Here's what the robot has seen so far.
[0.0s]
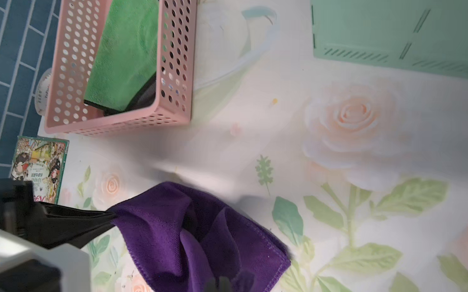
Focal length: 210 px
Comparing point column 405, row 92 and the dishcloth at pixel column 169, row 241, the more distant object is point column 405, row 92.
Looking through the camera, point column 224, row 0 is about 13.8 in away.
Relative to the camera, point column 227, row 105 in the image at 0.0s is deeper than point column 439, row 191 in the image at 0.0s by 3.9 in.
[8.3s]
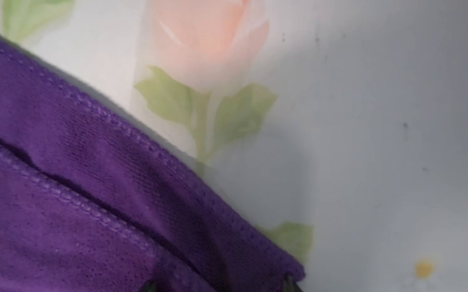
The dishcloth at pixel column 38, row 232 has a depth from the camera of 3.3 in.
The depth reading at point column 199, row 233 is 3.4 in.
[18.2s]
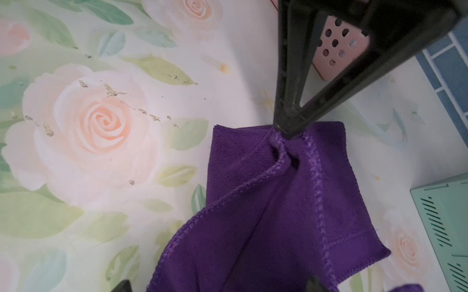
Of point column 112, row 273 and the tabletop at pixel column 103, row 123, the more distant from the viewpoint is the tabletop at pixel column 103, row 123.
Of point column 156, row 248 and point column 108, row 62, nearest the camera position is point column 156, row 248.
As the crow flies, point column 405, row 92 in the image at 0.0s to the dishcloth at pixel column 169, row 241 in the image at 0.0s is 10.8 in.
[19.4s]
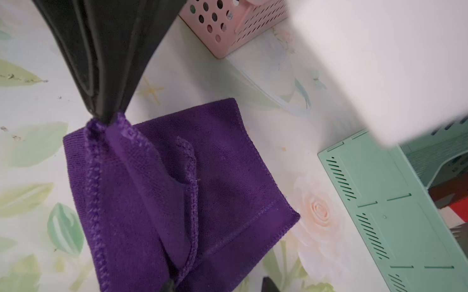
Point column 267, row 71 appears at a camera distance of 13.6 in.
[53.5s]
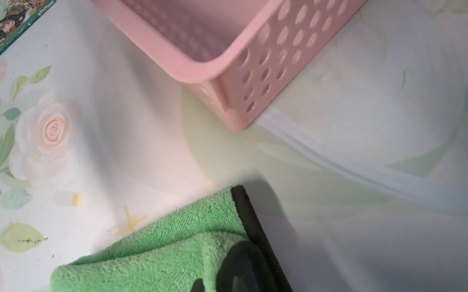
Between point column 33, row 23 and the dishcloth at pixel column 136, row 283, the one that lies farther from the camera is point column 33, row 23.
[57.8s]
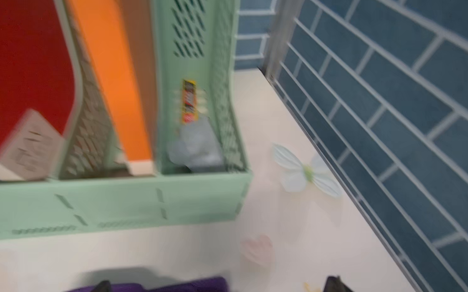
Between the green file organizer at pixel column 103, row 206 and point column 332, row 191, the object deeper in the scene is point column 332, row 191.
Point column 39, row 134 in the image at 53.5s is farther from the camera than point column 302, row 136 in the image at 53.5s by 1.8 in.
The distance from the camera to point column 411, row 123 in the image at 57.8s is 11.4 in.
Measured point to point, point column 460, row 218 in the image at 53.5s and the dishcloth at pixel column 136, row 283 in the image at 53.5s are 7.7 in apart.
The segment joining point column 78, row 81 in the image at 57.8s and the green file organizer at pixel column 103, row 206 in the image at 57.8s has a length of 5.1 in.
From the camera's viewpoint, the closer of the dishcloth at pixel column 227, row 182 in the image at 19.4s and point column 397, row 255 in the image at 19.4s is the dishcloth at pixel column 227, row 182 in the image at 19.4s.
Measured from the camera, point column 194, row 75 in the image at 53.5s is 3.7 in away.
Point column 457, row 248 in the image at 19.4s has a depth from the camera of 9.3 in.
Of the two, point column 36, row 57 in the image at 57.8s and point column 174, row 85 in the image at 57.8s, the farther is point column 174, row 85 in the image at 57.8s.
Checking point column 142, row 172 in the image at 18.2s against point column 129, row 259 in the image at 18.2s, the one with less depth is point column 129, row 259 in the image at 18.2s.
